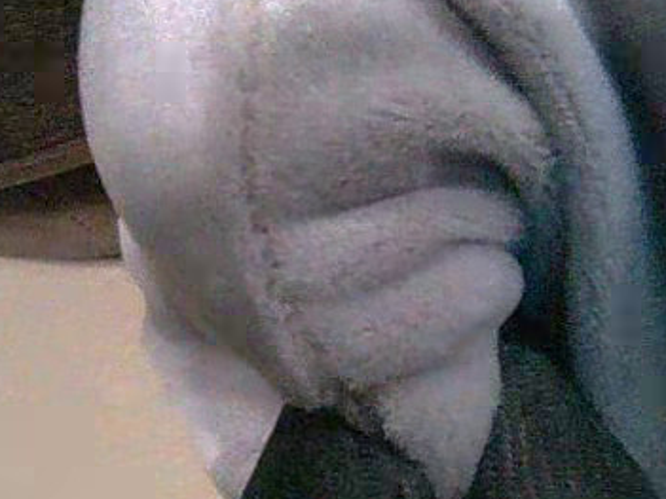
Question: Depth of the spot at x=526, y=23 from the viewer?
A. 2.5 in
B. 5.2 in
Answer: A. 2.5 in

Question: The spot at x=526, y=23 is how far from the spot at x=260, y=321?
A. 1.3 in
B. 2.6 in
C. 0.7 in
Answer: A. 1.3 in

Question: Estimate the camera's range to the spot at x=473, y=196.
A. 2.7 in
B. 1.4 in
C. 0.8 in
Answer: A. 2.7 in

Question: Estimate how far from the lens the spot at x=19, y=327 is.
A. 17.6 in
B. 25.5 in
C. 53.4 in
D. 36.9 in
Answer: A. 17.6 in

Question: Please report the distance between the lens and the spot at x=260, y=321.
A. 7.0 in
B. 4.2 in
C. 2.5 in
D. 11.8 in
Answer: C. 2.5 in

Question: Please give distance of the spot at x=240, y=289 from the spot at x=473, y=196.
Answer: 0.9 in

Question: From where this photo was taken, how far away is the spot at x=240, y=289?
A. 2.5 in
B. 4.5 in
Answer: A. 2.5 in

